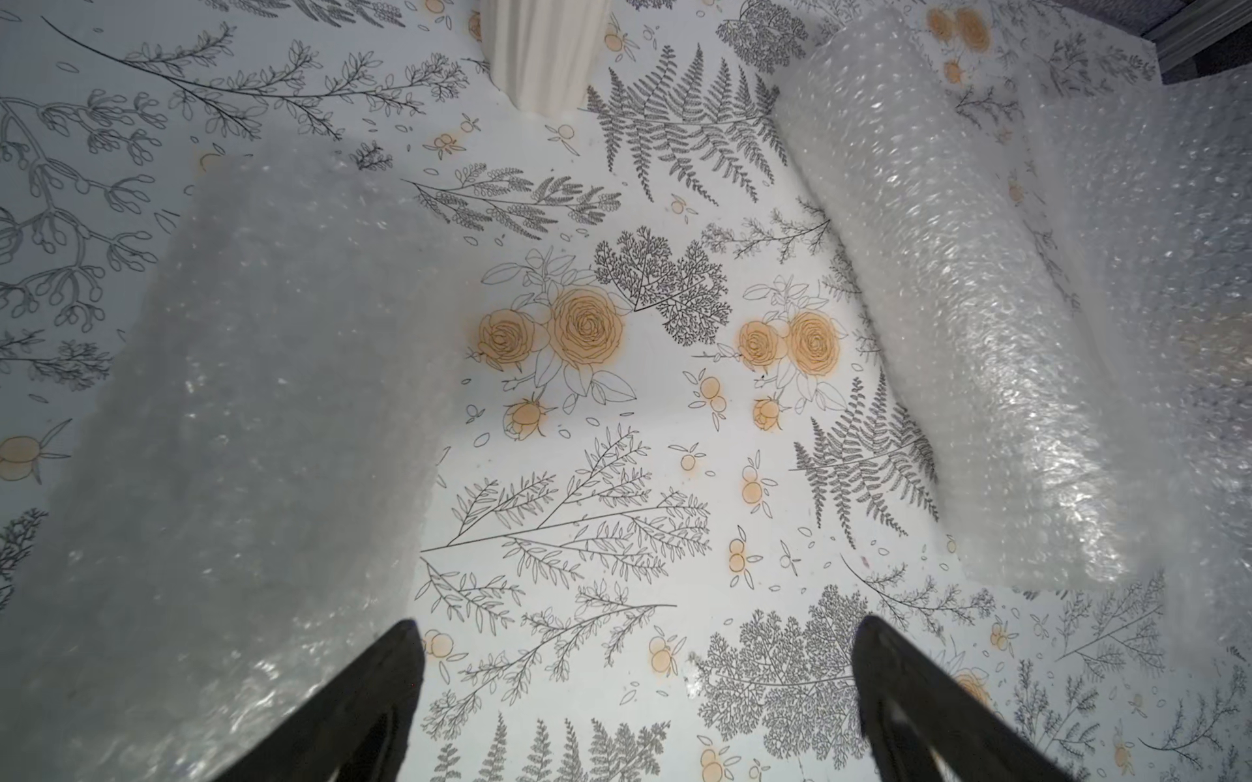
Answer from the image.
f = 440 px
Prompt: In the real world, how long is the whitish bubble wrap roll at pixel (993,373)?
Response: around 305 mm

